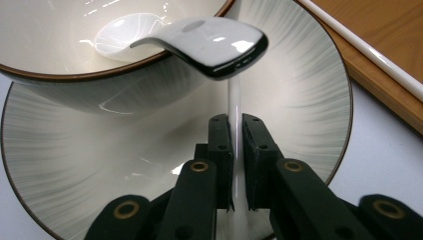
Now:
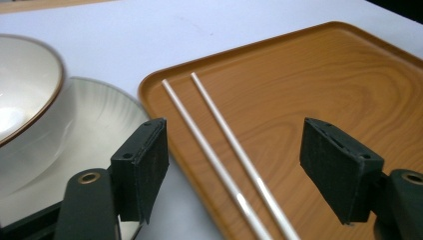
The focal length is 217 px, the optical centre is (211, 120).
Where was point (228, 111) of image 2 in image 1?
out of view
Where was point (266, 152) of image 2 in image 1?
out of view
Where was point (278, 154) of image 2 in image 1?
out of view
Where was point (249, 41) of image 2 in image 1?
out of view
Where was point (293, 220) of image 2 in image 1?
out of view
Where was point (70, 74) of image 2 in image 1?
out of view
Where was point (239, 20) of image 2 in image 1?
out of view
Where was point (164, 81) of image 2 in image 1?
out of view
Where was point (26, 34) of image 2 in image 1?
out of view
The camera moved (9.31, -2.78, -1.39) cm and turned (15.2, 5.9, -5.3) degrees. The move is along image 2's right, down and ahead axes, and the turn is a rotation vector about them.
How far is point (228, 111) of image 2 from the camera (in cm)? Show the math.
Match in image 1: out of view, so can't triangulate
Estimated depth ≈ 21.9 cm
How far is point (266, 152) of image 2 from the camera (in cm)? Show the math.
Match in image 1: out of view, so can't triangulate
Estimated depth ≈ 19.1 cm
